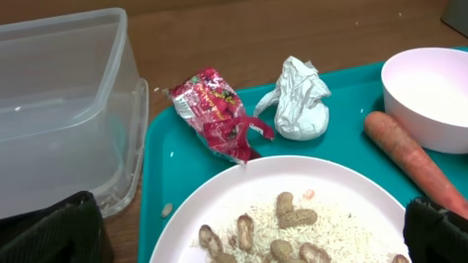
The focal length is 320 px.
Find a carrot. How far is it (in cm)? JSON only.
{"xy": [385, 131], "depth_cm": 28.0}
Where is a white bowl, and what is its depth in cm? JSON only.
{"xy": [457, 98], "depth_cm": 31.9}
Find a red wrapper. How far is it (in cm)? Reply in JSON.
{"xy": [207, 101], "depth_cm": 32.4}
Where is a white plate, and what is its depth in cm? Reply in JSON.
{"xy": [286, 173], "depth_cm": 27.1}
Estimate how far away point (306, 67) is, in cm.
30.3
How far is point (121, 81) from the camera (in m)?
0.271
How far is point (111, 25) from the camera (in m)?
0.347
